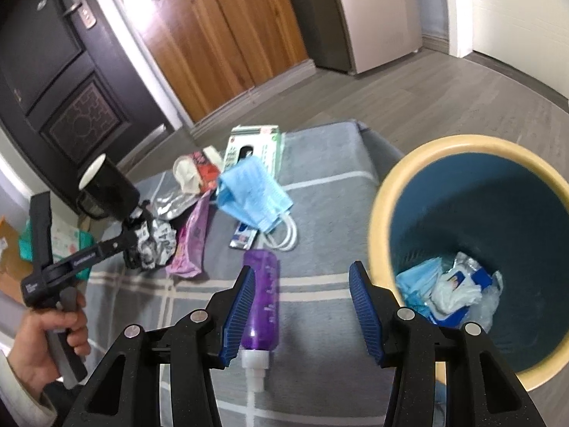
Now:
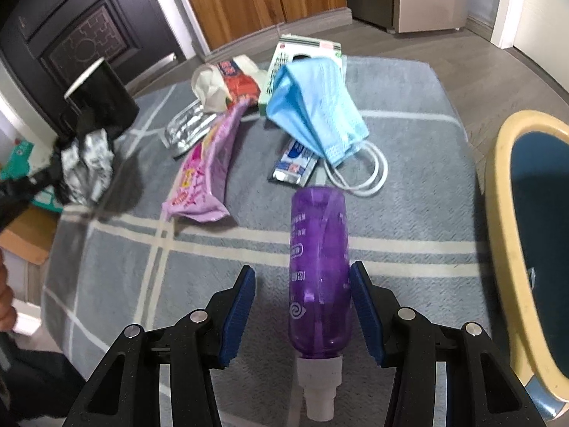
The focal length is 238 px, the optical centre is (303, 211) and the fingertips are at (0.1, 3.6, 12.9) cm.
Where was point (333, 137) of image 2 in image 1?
[262, 214]
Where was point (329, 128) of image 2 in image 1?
[258, 209]
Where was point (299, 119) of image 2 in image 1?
[239, 207]
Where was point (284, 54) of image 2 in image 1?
[234, 148]
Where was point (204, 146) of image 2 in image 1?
[186, 228]
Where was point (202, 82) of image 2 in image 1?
[181, 169]
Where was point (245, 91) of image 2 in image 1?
[212, 178]
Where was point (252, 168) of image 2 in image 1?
[220, 238]
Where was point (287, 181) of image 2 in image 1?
[238, 247]
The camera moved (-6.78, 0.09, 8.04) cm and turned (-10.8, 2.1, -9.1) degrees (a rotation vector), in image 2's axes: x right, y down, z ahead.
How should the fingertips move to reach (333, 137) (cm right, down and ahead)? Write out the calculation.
Same point in image 1: (262, 214)
Lens distortion: small
Without the rotation = (262, 214) rotated by (10.8, -2.1, 9.1) degrees = (256, 161)
Parallax in x = 256 - 333 = -77 px
Pixels from centre = 256 - 303 = -47 px
Depth = (focal length · move right - pixels from centre · move ahead) / parallax = (238 · (-6.78) - (-47) · 8.04) / (-77) = (-1613.64 - (-377.88)) / (-77) = -1235.76 / (-77) = 16.0 cm
Right of the camera ≈ 2.1 cm
Down from the camera ≈ -5.2 cm
From the fingertips = (right, down, depth) - fingertips = (2.1, -5.2, 16.0) - (0.1, 3.6, 12.9) = (2.0, -8.8, 3.1) cm
Between the fingers? no
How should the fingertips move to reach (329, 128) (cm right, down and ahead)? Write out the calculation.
Same point in image 1: (258, 209)
Lens distortion: small
Without the rotation = (258, 209) rotated by (10.8, -2.1, 9.1) degrees = (252, 155)
Parallax in x = 252 - 329 = -77 px
Pixels from centre = 252 - 303 = -51 px
Depth = (focal length · move right - pixels from centre · move ahead) / parallax = (238 · (-6.78) - (-51) · 8.04) / (-77) = (-1613.64 - (-410.04)) / (-77) = -1203.6 / (-77) = 15.6 cm
Right of the camera ≈ 1.8 cm
Down from the camera ≈ -5.7 cm
From the fingertips = (right, down, depth) - fingertips = (1.8, -5.7, 15.6) - (0.1, 3.6, 12.9) = (1.7, -9.3, 2.7) cm
Between the fingers? no
